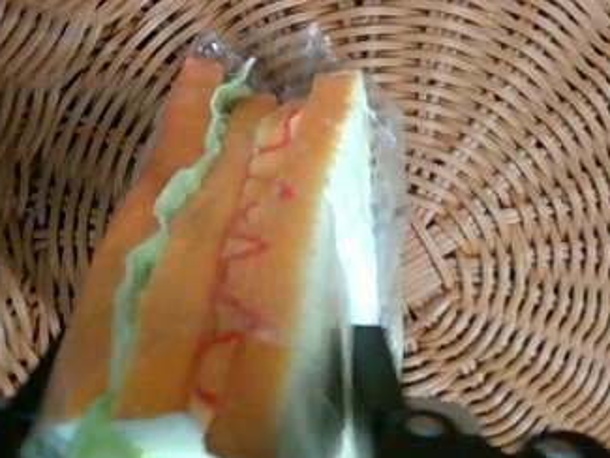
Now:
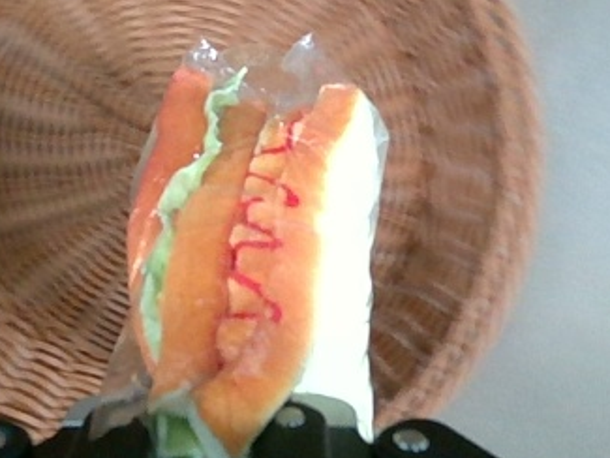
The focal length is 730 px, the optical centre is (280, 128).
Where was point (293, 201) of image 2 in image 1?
moved
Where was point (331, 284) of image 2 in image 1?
moved
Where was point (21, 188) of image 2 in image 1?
hidden
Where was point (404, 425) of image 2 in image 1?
on the gripper
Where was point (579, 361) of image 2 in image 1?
out of view
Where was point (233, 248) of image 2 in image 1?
moved
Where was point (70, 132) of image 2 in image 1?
hidden
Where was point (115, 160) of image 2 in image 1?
hidden
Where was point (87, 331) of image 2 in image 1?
hidden
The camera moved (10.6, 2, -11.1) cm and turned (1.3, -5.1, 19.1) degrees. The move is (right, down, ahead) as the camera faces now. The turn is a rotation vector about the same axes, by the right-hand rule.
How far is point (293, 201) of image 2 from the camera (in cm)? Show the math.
Match in image 1: it moved, so can't triangulate
Estimated depth ≈ 14.0 cm
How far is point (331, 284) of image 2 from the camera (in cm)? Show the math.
Match in image 1: it moved, so can't triangulate
Estimated depth ≈ 13.6 cm
